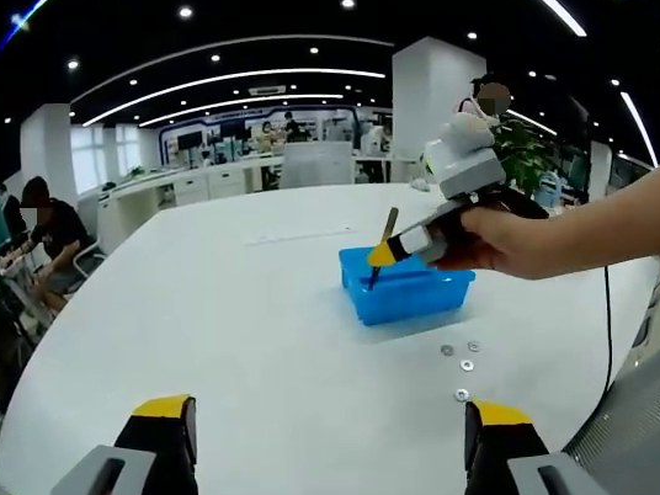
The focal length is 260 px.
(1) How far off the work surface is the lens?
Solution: 21.9 centimetres
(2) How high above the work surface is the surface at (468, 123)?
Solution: 24.1 centimetres
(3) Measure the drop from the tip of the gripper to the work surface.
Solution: 11.0 centimetres
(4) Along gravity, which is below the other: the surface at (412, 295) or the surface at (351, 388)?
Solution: the surface at (351, 388)
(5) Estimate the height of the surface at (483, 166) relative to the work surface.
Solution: 20.3 centimetres
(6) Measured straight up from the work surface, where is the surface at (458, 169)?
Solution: 19.6 centimetres
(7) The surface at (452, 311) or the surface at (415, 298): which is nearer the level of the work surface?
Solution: the surface at (452, 311)
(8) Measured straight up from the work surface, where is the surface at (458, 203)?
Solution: 16.5 centimetres
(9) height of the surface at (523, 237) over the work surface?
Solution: 15.5 centimetres
